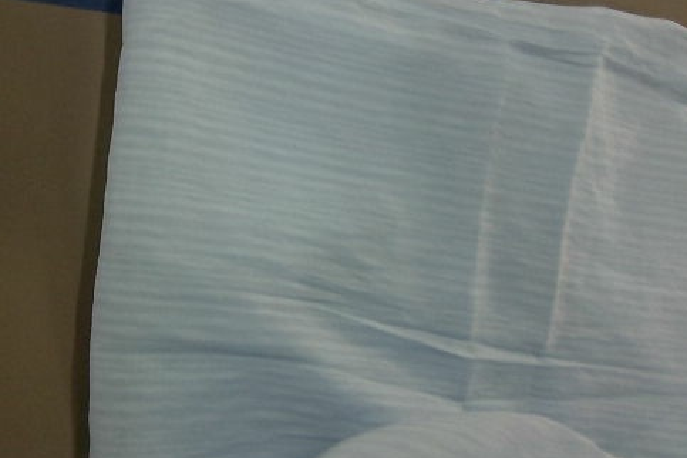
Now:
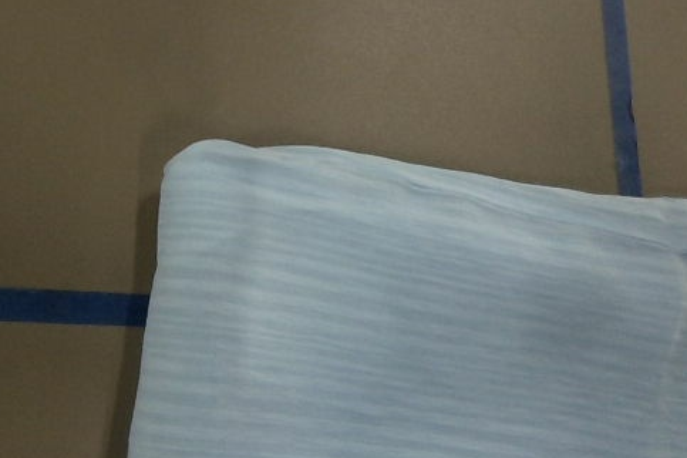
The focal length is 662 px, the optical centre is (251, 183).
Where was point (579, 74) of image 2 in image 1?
out of view
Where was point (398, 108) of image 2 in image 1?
out of view
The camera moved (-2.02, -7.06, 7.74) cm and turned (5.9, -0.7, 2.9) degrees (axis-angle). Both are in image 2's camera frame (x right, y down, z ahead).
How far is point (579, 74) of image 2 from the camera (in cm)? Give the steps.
Match in image 1: out of view, so can't triangulate
Depth ≈ 25.0 cm
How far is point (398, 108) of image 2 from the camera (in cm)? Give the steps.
Match in image 1: out of view, so can't triangulate
Depth ≈ 23.5 cm
